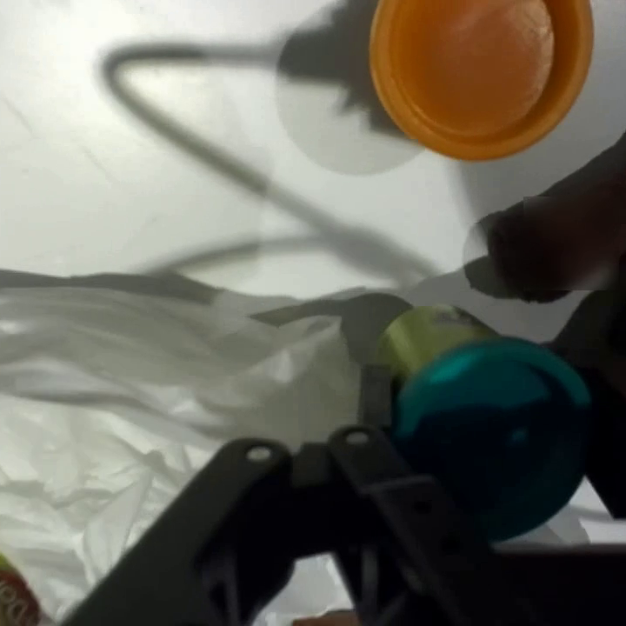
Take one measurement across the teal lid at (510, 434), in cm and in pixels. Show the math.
Actual span ≈ 4.7 cm
Edges: (434, 361), (573, 493)
Span in pixels = √((573 − 434)² + (493 − 361)²) = 192 px
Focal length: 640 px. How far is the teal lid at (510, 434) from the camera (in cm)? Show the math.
Distance = focal length × actual span / span in pixels = 640 × 4.7 / 192 = 15.7 cm
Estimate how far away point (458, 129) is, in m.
0.154
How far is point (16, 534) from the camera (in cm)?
22.9
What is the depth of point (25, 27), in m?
0.186
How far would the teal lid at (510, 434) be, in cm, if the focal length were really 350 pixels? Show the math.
Distance = focal length × actual span / span in pixels = 350 × 4.7 / 192 = 8.6 cm
